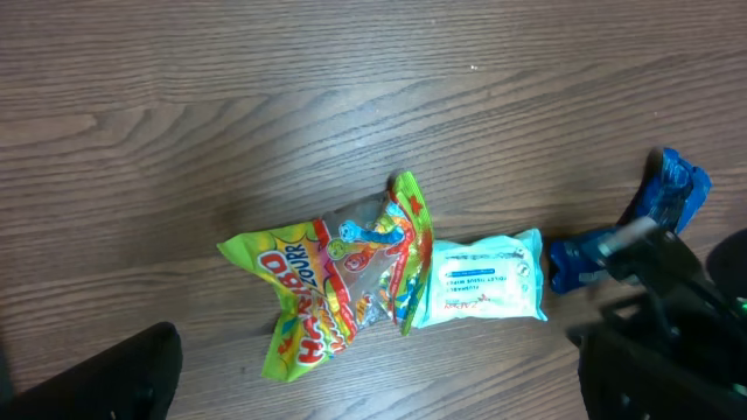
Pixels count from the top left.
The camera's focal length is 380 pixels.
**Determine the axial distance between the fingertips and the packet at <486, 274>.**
Approximately 204 millimeters.

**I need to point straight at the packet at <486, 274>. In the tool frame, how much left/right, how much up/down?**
Right: 98 millimeters, then down: 125 millimeters.

